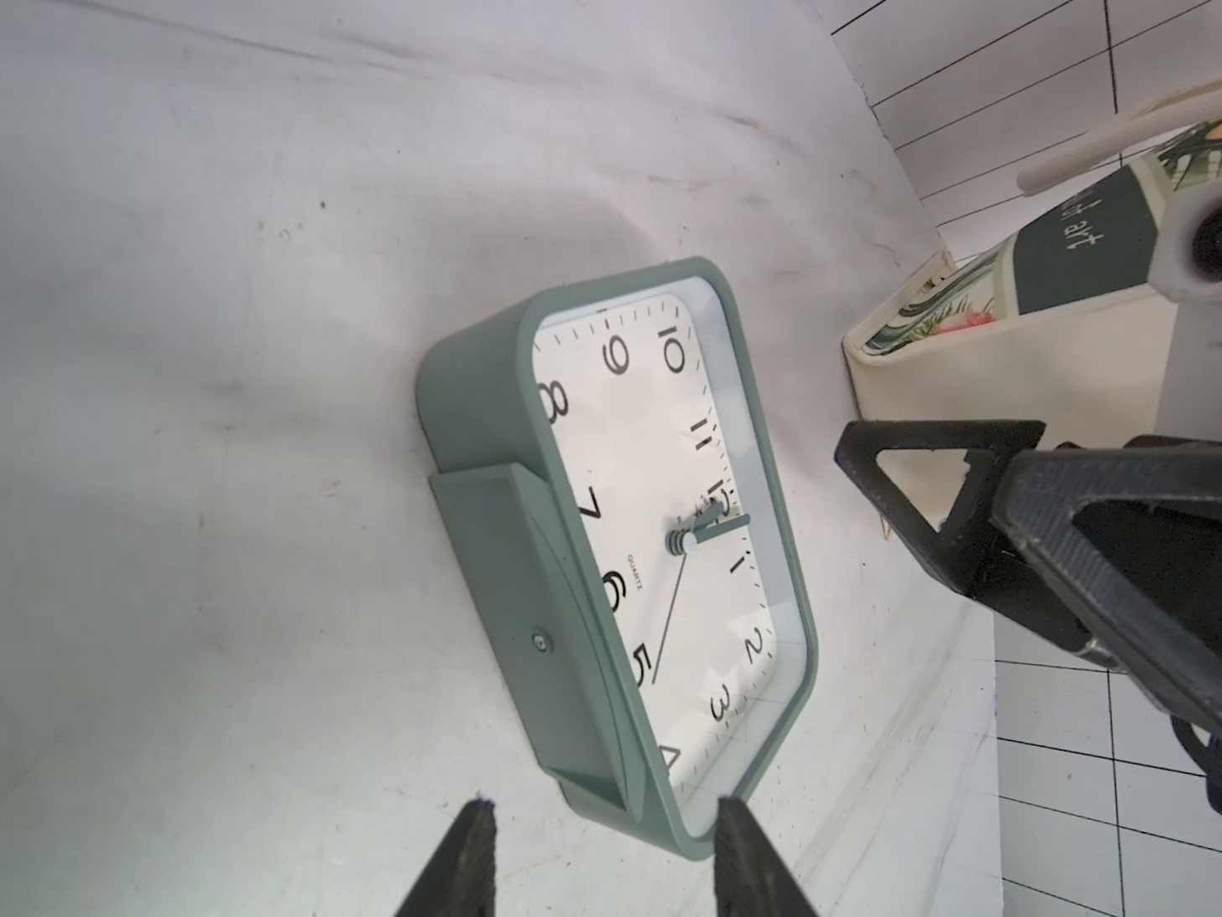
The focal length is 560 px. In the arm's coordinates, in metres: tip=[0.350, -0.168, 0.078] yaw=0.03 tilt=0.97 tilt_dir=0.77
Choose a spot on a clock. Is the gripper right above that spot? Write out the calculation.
Clock: at (629, 555)
Going straight down, the gripper lands at: (407, 749)
Error right in the picture ≈ 0.049 m
Error up in the picture ≈ 0.045 m
Picture right, in the arm's axes = (cos(yaw), sin(yaw)) = (cos(0.03), sin(0.03)) = (1.000, 0.030)
Picture up, in the arm's axes = (-sin(yaw), cos(yaw)) = (-0.030, 1.000)
Move = error right * picture right + error up * picture up = 0.049 * (1.000, 0.030) + 0.045 * (-0.030, 1.000) = (0.048, 0.046) m
Target = tip + move = (0.350, -0.168) + (0.048, 0.046) = (0.398, -0.122) m
Distance to move = sqrt(0.048^2 + 0.046^2) = 0.066 m
Lined up (within 0.02 m)? 0.066 >= 0.02, so no
